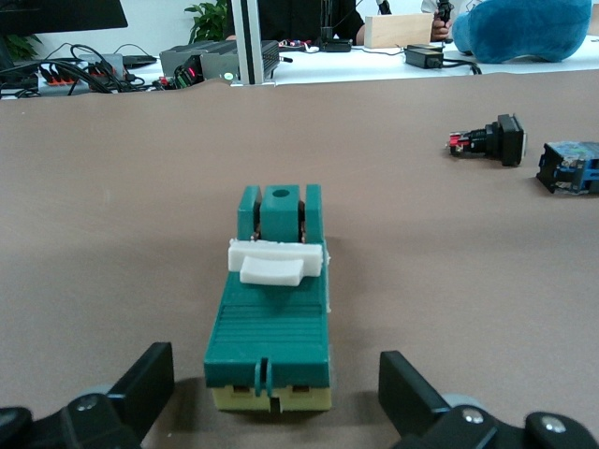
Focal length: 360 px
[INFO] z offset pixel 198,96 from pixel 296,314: 0.47 m
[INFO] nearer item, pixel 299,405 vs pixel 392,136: pixel 299,405
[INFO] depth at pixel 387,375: 0.14 m
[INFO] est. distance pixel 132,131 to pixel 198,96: 0.18 m
